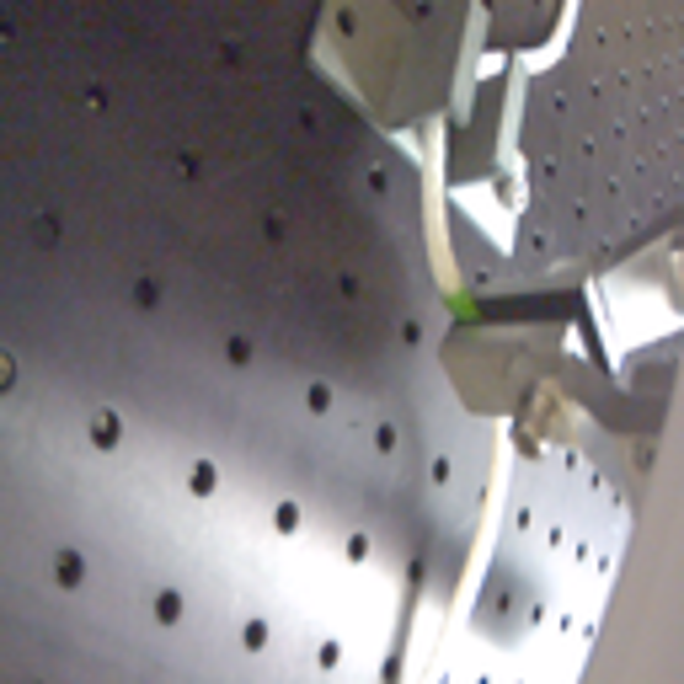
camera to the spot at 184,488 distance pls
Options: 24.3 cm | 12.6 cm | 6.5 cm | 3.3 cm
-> 12.6 cm
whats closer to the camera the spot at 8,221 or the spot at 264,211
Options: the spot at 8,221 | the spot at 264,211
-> the spot at 8,221
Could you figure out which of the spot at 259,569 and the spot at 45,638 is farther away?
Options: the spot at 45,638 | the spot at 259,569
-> the spot at 259,569
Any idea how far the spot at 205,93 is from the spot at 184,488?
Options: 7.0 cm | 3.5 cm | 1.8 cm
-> 7.0 cm
